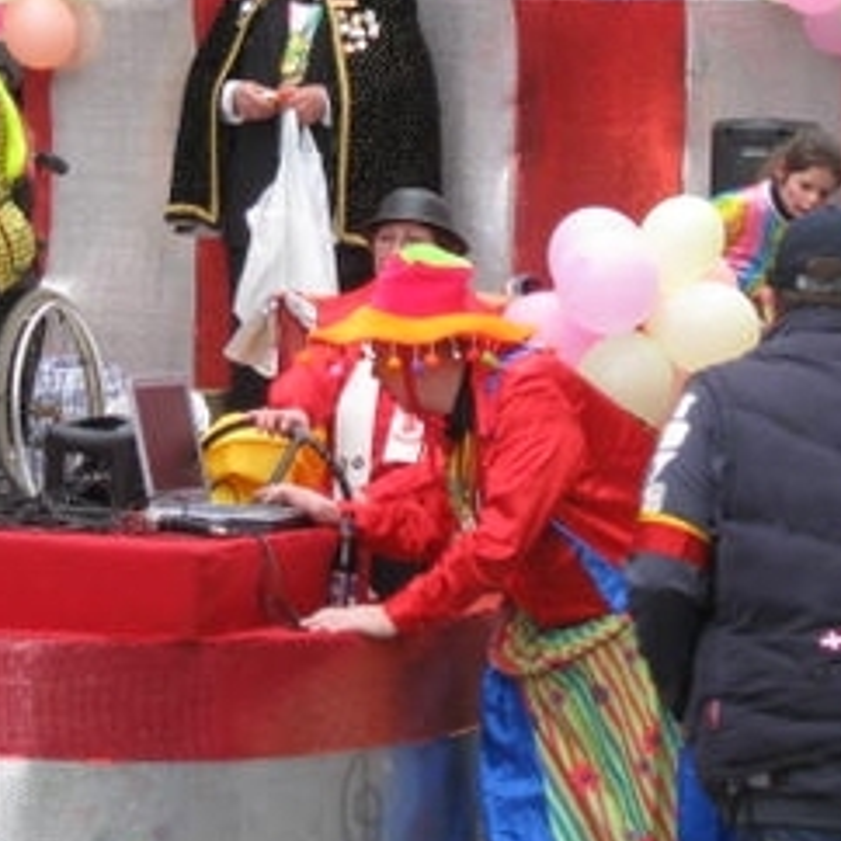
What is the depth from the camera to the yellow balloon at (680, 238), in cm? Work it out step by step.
Edges: (675, 195), (693, 283)
True size across the view ≈ 18.4 cm
Size in pixels = √((693 - 675)² + (283 - 195)²) = 90 px
Focal length ≈ 4300 px
Distance from the camera = focal length × true size / size in pixels = 4300 × 18.4 / 90 = 879.1 cm
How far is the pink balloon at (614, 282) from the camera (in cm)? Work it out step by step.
Edges: (607, 231), (607, 337)
True size across the view ≈ 21.0 cm
Size in pixels = 337 - 231 = 106 px
Distance from the camera = focal length × true size / size in pixels = 4300 × 21.0 / 106 = 851.9 cm
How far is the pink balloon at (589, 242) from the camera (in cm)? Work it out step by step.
Edges: (548, 262), (639, 229)
True size across the view ≈ 19.6 cm
Size in pixels = √((639 - 548)² + (262 - 229)²) = 97 px
Distance from the camera = focal length × true size / size in pixels = 4300 × 19.6 / 97 = 868.9 cm
